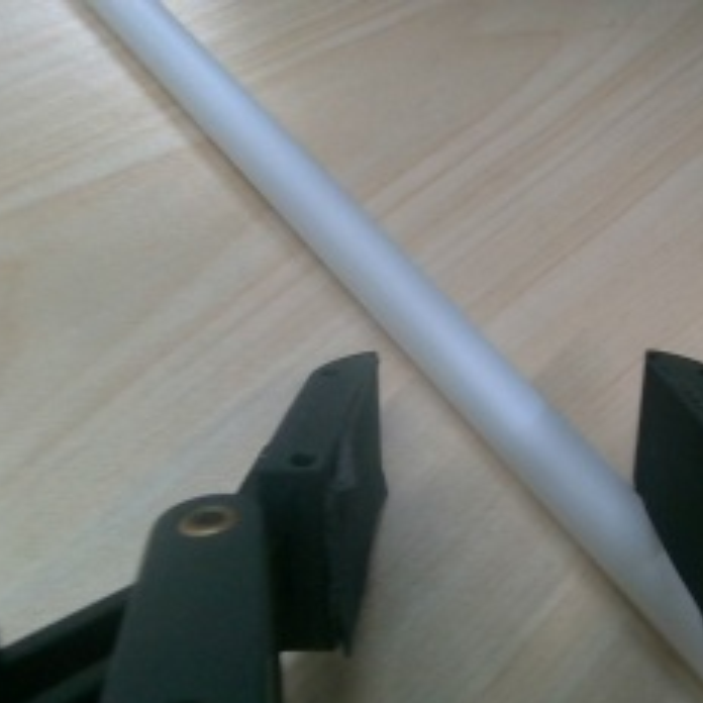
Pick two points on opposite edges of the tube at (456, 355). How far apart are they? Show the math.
True span ≈ 1.2 cm
Opposite edges: (431, 380), (479, 333)
Apparent span = √((479 - 431)² + (380 - 333)²) = 67 px
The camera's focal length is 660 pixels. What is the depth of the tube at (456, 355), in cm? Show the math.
Depth = focal length · true span / apparent span = 660 · 1.2 / 67 = 11.8 cm
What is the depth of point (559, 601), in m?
0.106
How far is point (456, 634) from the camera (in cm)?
10.2
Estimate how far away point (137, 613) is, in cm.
5.6
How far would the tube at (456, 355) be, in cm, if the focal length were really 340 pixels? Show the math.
Depth = focal length · true span / apparent span = 340 · 1.2 / 67 = 6.1 cm
